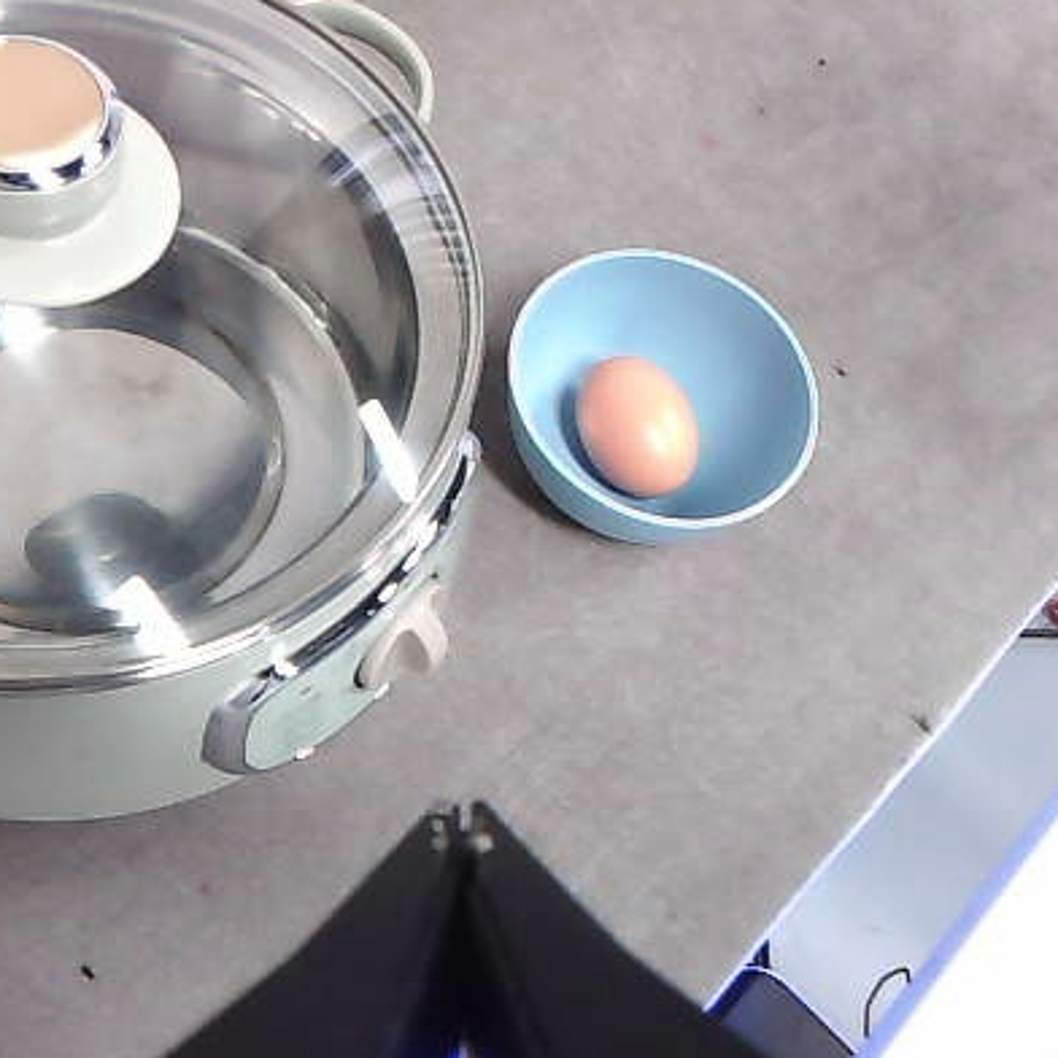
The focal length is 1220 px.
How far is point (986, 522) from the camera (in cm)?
52.3
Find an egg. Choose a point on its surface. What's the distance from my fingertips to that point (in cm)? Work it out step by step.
Where the fingertips would meet: pixel (458, 842), depth ≈ 13.3 cm
Egg: pixel (635, 419), depth ≈ 46.8 cm
Ahead = object depth - fingertip depth = 46.8 - 13.3 = 33.5 cm
Right of the fingertips ≈ 6.7 cm
Down from the fingertips ≈ -9.4 cm
Distance = sqrt(ahead^2 + right^2 + down^2) = sqrt(33.5^2 + 6.7^2 + (-9.4)^2) = 35.4 cm
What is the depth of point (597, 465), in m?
0.481
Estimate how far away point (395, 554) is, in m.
0.326
